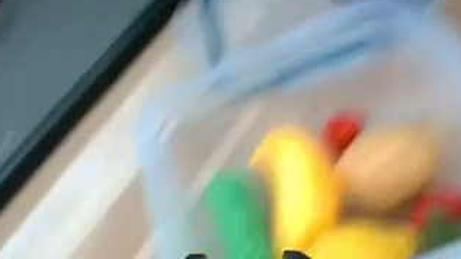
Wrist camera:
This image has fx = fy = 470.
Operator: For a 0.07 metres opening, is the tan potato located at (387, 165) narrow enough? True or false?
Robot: True.
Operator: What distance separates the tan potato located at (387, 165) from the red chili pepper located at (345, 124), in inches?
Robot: 2.0 inches.
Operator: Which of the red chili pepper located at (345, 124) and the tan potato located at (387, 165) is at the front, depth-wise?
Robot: The tan potato.
